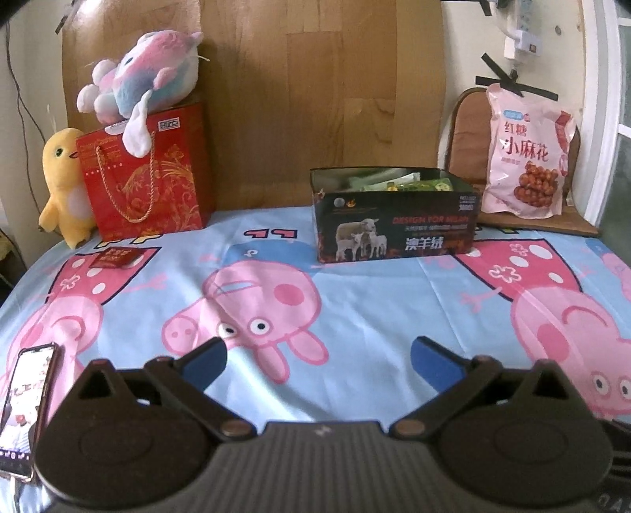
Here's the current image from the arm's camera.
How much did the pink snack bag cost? Can't tell from the photo
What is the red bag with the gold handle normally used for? Carrying gifts
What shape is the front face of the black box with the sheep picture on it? Rectangular
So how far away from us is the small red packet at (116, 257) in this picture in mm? 354
